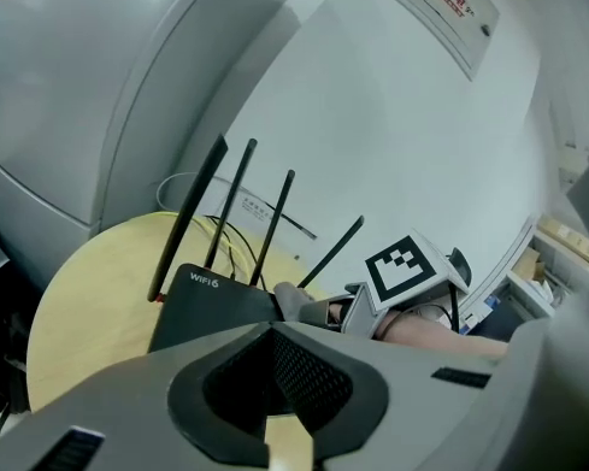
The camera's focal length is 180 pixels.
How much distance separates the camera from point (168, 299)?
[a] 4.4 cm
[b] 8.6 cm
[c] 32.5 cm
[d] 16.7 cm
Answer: d
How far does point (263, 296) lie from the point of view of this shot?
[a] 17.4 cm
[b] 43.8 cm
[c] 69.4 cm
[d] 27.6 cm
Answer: d
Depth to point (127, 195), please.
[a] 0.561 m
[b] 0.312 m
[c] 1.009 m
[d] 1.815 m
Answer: b
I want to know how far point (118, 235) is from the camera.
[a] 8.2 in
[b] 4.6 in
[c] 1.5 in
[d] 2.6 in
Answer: a
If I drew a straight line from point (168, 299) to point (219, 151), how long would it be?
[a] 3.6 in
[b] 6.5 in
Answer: b
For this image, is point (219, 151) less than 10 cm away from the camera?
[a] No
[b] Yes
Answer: a
